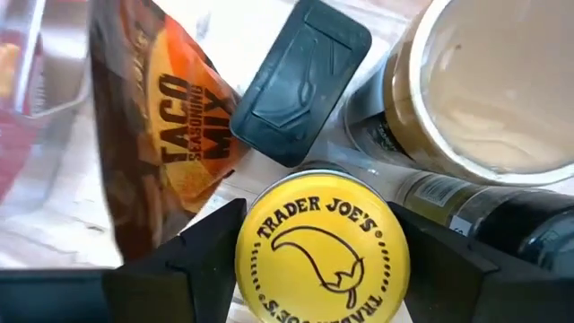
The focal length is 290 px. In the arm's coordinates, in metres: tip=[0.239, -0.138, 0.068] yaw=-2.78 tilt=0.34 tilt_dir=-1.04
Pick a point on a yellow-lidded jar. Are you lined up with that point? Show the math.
Yellow-lidded jar: at (324, 254)
Spot straight below the gripper: (315, 212)
Gap right in the image ≈ 0.000 m
Gap up in the image ≈ -0.004 m
Image right, in the arm's axes = (cos(yaw), sin(yaw)) = (cos(-2.78), sin(-2.78)) = (-0.935, -0.354)
Image up, in the arm's axes = (-sin(yaw), cos(yaw)) = (0.354, -0.935)
Move = gap right × image right + gap up × image up = 0.000 × (-0.935, -0.354) + (-0.004) × (0.354, -0.935) = (-0.001, 0.004) m
Target = tip + move = (0.239, -0.138) + (-0.001, 0.004) = (0.238, -0.134) m
Distance to move = √((-0.001)² + 0.004²) = 0.004 m
Lined up (within 0.02 m)? 0.004 < 0.02, so yes
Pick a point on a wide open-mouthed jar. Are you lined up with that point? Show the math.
Wide open-mouthed jar: at (493, 90)
Spot straight below the gripper: (315, 212)
Gap right in the image ≈ 0.043 m
Gap up in the image ≈ 0.038 m
Image right, in the arm's axes = (cos(yaw), sin(yaw)) = (cos(-2.78), sin(-2.78)) = (-0.935, -0.354)
Image up, in the arm's axes = (-sin(yaw), cos(yaw)) = (0.354, -0.935)
Move = gap right × image right + gap up × image up = 0.043 × (-0.935, -0.354) + 0.038 × (0.354, -0.935) = (-0.027, -0.051) m
Target = tip + move = (0.239, -0.138) + (-0.027, -0.051) = (0.212, -0.189) m
Distance to move = √((-0.027)² + (-0.051)²) = 0.058 m
Lined up (within 0.02 m)? 0.058 ≥ 0.02, so no
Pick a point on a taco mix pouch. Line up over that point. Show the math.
Taco mix pouch: at (170, 135)
Spot straight below the gripper: (315, 212)
Gap right in the image ≈ -0.054 m
Gap up in the image ≈ 0.028 m
Image right, in the arm's axes = (cos(yaw), sin(yaw)) = (cos(-2.78), sin(-2.78)) = (-0.935, -0.354)
Image up, in the arm's axes = (-sin(yaw), cos(yaw)) = (0.354, -0.935)
Move = gap right × image right + gap up × image up = -0.054 × (-0.935, -0.354) + 0.028 × (0.354, -0.935) = (0.060, -0.007) m
Target = tip + move = (0.239, -0.138) + (0.060, -0.007) = (0.299, -0.145) m
Distance to move = √(0.060² + (-0.007)²) = 0.060 m
Lined up already (within 0.02 m)? 0.060 ≥ 0.02, so no
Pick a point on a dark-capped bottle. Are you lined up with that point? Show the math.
Dark-capped bottle: at (516, 217)
Spot straight below the gripper: (315, 212)
Gap right in the image ≈ 0.062 m
Gap up in the image ≈ 0.002 m
Image right, in the arm's axes = (cos(yaw), sin(yaw)) = (cos(-2.78), sin(-2.78)) = (-0.935, -0.354)
Image up, in the arm's axes = (-sin(yaw), cos(yaw)) = (0.354, -0.935)
Move = gap right × image right + gap up × image up = 0.062 × (-0.935, -0.354) + 0.002 × (0.354, -0.935) = (-0.057, -0.024) m
Target = tip + move = (0.239, -0.138) + (-0.057, -0.024) = (0.182, -0.162) m
Distance to move = √((-0.057)² + (-0.024)²) = 0.062 m
Lined up (within 0.02 m)? 0.062 ≥ 0.02, so no
